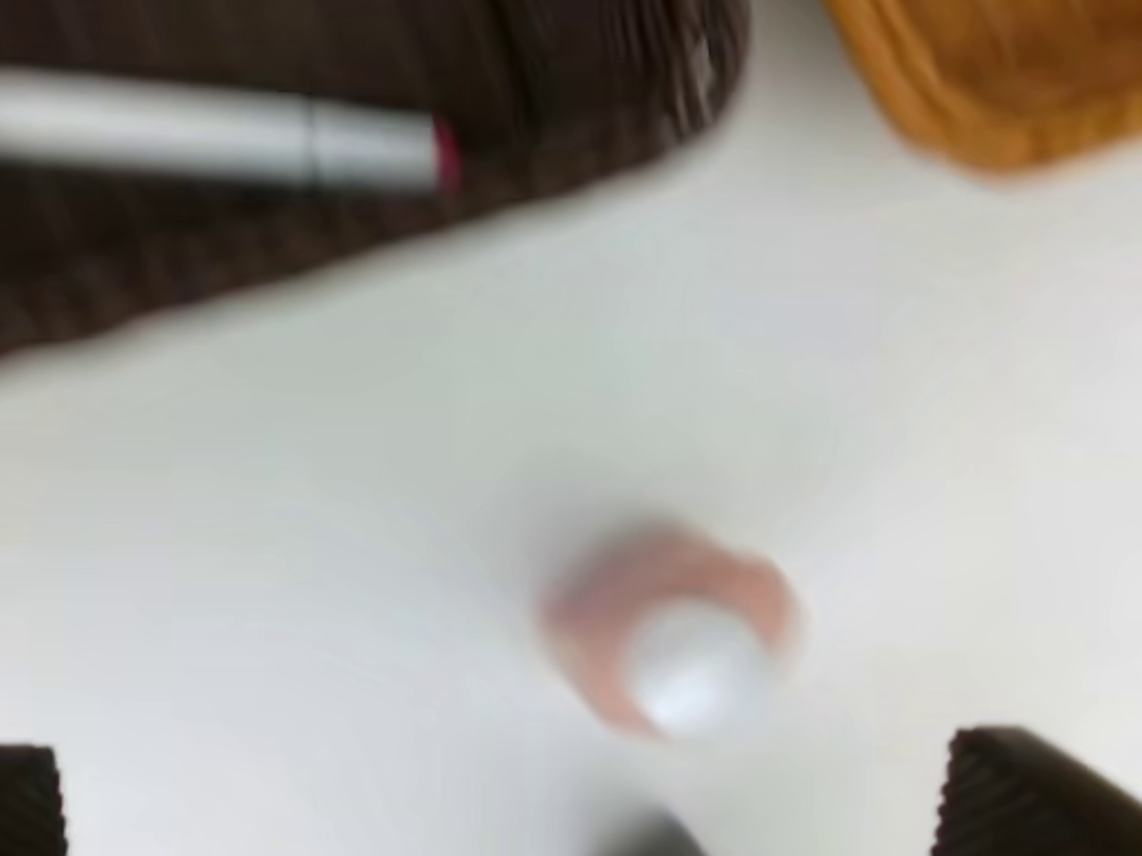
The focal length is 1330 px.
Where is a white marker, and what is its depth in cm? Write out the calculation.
Location: (36, 115)
Endpoints: (190, 173), (199, 86)
Size in the image = √((199 - 190)² + (173 - 86)²) = 87 px
True size ≈ 2.3 cm
Distance = focal length × true size / size in the image = 1330 × 2.3 / 87 = 35.2 cm
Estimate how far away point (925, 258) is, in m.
0.363
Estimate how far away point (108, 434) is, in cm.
35.4
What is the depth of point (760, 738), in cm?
36.6
